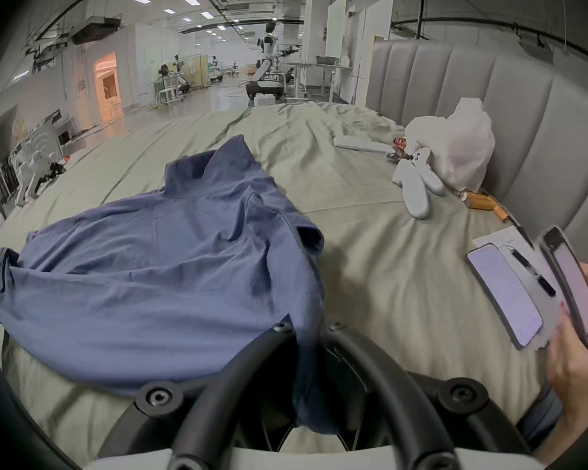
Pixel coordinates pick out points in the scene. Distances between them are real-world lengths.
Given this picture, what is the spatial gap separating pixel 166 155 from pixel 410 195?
0.551 m

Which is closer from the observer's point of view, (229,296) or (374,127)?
(229,296)

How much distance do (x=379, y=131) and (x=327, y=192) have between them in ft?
1.302

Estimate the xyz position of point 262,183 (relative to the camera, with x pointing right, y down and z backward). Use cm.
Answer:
(-4.3, -6.9, -27.0)

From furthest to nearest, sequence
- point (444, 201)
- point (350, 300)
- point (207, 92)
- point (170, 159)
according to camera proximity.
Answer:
point (207, 92) → point (170, 159) → point (444, 201) → point (350, 300)

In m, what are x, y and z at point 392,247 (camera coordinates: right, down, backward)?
(0.125, 0.017, -0.240)

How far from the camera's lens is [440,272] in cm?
21.1

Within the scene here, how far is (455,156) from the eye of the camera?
0.292 meters

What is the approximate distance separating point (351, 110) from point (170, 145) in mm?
705

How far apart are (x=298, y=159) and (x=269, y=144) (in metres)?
0.103

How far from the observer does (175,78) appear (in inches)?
167.26

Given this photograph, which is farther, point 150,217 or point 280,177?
point 280,177

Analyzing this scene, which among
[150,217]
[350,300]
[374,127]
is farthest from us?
[374,127]

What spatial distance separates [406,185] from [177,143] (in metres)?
0.585

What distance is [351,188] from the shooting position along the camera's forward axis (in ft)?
1.073

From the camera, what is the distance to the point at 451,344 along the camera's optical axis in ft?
0.486

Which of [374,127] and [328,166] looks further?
[374,127]

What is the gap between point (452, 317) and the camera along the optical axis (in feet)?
0.553

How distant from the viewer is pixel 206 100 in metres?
3.833

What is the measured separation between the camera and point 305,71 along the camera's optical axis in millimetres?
3623

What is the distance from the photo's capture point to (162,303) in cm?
16.3

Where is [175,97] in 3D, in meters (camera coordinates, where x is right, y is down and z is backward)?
(-3.129, -3.425, -3.942)

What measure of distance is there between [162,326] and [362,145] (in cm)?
50.7
